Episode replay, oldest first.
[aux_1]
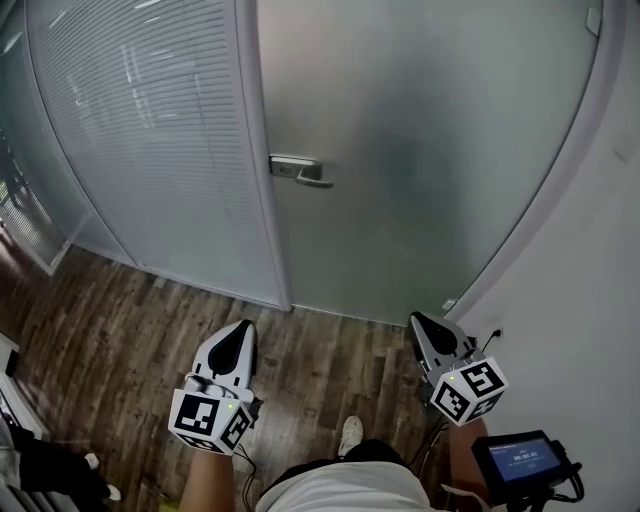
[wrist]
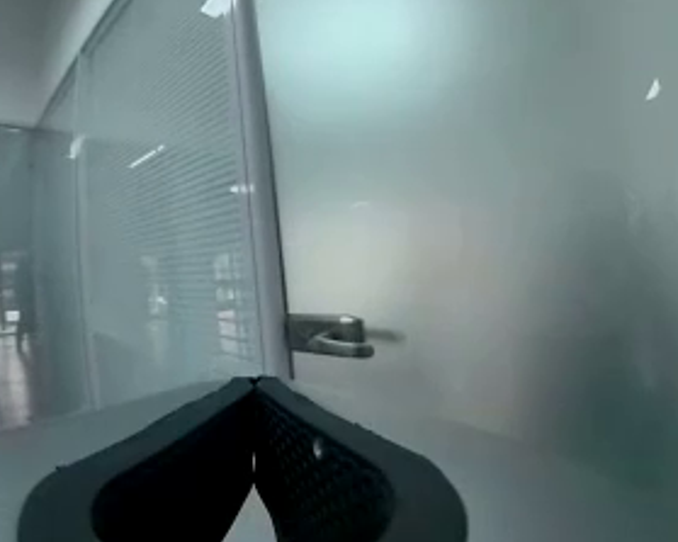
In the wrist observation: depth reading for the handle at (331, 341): 0.66 metres
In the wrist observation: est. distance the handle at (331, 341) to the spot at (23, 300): 2.52 metres
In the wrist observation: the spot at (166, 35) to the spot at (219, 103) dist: 0.40 metres
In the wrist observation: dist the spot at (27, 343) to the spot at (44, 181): 1.20 metres
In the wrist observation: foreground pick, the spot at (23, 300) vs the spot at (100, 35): The spot at (100, 35)
